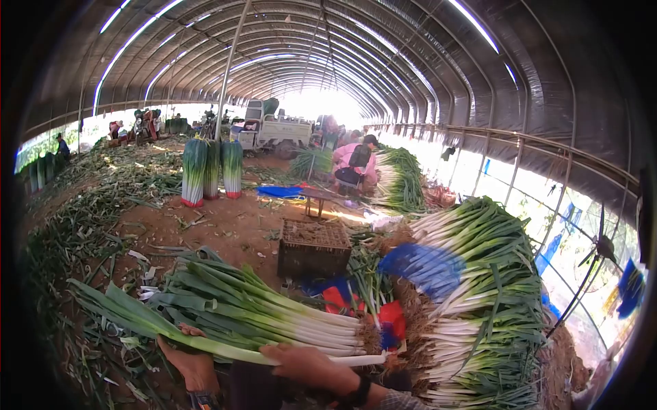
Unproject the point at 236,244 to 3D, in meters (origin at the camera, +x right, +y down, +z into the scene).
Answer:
(-0.745, 0.215, 1.495)

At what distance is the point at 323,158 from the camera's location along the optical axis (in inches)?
119.38

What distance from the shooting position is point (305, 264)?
4.458ft

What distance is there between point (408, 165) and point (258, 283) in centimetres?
322.1

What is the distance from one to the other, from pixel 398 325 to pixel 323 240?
2.343ft

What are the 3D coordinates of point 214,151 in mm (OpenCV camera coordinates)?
(-1197, -661, 1801)

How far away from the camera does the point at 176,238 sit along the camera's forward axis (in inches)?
50.77

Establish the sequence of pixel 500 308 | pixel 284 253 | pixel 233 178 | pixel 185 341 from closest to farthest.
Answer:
1. pixel 185 341
2. pixel 500 308
3. pixel 284 253
4. pixel 233 178

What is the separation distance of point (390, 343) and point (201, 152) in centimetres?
204.9

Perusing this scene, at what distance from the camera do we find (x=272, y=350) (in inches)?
12.53

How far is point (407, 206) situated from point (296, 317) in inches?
113.83

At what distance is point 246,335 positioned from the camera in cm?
52.8

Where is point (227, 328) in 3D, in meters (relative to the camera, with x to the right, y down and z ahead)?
(-0.321, 0.338, 0.514)

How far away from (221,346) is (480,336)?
42.92 inches

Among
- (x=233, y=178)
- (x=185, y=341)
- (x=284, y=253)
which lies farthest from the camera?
(x=233, y=178)

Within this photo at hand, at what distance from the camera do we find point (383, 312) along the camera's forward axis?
3.907ft

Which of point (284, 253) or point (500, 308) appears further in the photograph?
point (284, 253)

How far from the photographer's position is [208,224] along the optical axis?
1611 mm

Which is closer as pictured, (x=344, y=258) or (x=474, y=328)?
(x=474, y=328)

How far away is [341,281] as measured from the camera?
1387mm

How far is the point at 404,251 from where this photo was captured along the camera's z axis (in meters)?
1.21

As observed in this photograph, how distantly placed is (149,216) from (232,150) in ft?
3.56

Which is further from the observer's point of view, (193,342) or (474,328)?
(474,328)
